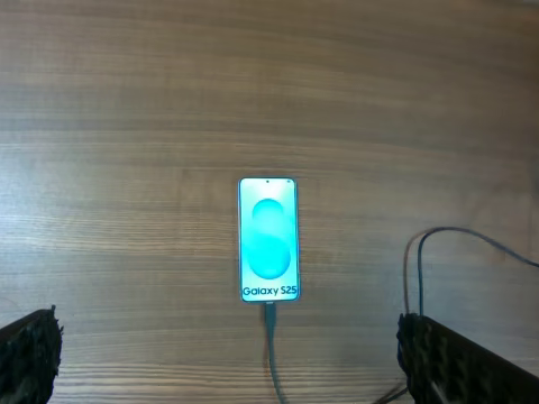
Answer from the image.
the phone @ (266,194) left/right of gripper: Right.
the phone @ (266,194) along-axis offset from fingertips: 325 mm.
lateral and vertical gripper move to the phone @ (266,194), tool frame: 36 mm right; 111 mm down.
